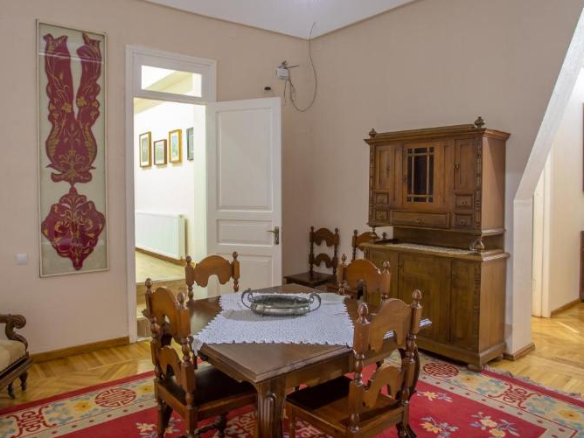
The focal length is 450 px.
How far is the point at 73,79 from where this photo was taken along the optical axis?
3.71m

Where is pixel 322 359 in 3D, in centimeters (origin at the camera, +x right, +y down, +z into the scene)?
(12, 60, 197)

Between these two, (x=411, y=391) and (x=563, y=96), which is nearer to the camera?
(x=411, y=391)

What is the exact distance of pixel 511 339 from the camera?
391 cm

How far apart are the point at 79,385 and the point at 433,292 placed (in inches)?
112

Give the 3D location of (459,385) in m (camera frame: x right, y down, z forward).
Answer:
(1.19, 1.19, 3.39)

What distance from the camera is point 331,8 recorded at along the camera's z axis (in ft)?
16.5

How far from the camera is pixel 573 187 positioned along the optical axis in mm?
5577

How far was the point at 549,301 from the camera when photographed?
5.20 m

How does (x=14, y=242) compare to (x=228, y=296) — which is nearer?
(x=228, y=296)

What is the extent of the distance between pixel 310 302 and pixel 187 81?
17.4 ft

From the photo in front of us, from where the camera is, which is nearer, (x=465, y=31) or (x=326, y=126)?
(x=465, y=31)

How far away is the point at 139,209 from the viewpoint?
9.10 metres

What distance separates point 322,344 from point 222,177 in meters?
2.86

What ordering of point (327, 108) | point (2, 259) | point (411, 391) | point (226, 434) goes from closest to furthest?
1. point (411, 391)
2. point (226, 434)
3. point (2, 259)
4. point (327, 108)

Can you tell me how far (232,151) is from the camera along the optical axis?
4.54 m

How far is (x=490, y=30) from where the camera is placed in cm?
384

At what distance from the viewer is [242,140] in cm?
451

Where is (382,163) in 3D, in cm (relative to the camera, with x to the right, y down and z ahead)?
(82, -52, 420)

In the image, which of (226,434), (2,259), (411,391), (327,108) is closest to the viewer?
(411,391)

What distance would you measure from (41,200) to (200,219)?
9.60 feet

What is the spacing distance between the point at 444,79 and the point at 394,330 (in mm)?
2914

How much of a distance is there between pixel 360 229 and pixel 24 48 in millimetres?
3598
